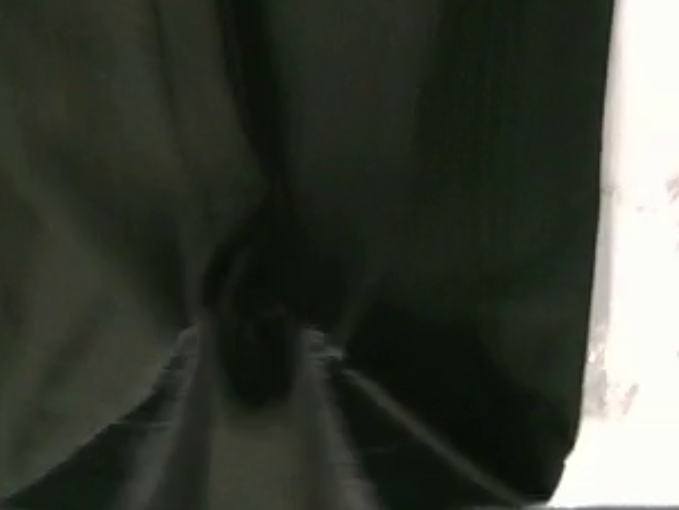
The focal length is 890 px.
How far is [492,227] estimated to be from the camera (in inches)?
7.17

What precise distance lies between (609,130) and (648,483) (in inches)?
3.35

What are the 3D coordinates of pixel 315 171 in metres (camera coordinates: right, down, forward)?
(-0.005, -0.018, 0.185)

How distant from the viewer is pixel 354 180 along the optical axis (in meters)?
0.185

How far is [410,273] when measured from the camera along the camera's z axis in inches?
7.55

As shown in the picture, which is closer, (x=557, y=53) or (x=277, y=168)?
(x=557, y=53)

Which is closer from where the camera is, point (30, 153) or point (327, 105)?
point (327, 105)

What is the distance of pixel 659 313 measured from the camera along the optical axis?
18.7 centimetres

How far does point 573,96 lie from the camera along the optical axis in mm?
167

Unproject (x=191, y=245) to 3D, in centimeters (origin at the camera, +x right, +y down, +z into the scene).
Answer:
(-3.4, -0.2, 20.1)

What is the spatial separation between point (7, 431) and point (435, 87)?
15.7 centimetres

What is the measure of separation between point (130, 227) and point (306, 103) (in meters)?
0.055

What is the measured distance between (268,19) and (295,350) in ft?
0.247

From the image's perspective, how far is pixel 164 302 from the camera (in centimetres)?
21.1

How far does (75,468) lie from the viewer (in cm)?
8.8

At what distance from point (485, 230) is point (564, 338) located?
29 mm

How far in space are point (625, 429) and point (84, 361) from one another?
5.20 inches

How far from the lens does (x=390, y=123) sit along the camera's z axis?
177 millimetres

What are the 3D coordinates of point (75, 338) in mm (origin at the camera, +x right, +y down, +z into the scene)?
(-68, 22, 224)

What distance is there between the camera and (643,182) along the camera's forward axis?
0.175 m
